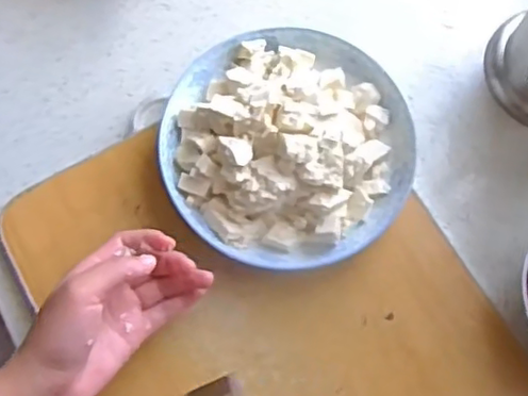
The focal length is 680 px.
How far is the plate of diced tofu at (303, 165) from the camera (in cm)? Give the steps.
Edge pixels: (157, 149), (416, 149)
Actual span ≈ 19.8 cm
Span in pixels = 416 − 157 = 259 px
Depth = focal length × actual span ÷ span in pixels = 680 × 19.8 ÷ 259 = 52.0 cm
